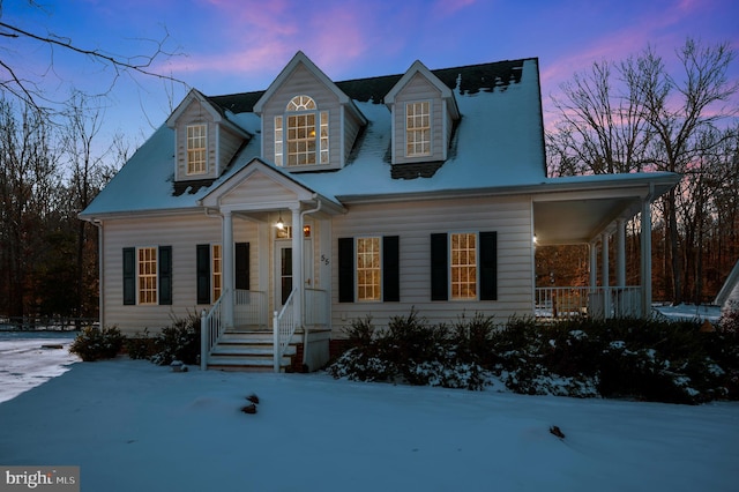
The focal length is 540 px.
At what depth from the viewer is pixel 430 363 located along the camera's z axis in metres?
9.61

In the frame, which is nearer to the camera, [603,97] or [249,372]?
[249,372]

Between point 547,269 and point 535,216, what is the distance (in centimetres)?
1897

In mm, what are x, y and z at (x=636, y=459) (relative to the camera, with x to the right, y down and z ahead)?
(2542, 2026, 5168)

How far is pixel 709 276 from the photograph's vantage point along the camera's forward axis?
3581cm

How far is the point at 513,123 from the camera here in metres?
13.2

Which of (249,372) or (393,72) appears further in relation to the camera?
(393,72)

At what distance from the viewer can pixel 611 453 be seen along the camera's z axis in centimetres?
534

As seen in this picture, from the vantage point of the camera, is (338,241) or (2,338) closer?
(338,241)

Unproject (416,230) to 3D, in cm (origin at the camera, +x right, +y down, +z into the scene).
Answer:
(105, -35, 1220)

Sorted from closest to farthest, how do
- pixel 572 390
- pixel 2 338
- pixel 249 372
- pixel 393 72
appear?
1. pixel 572 390
2. pixel 249 372
3. pixel 393 72
4. pixel 2 338

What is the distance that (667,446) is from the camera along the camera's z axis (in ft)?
18.5

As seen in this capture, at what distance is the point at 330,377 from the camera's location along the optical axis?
33.6 feet

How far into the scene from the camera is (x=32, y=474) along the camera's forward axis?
14.7ft

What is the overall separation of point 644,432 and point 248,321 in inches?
350

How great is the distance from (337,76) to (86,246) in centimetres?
2107

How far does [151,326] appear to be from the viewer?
45.3 feet

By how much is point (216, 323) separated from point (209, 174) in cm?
441

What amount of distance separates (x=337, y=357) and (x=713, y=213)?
29.6 metres

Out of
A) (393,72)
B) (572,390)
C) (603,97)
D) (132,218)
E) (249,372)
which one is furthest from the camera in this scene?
(603,97)

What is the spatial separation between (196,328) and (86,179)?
20.4 m

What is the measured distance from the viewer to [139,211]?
13492mm

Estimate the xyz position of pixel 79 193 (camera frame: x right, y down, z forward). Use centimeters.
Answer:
(-1602, -290, 2998)
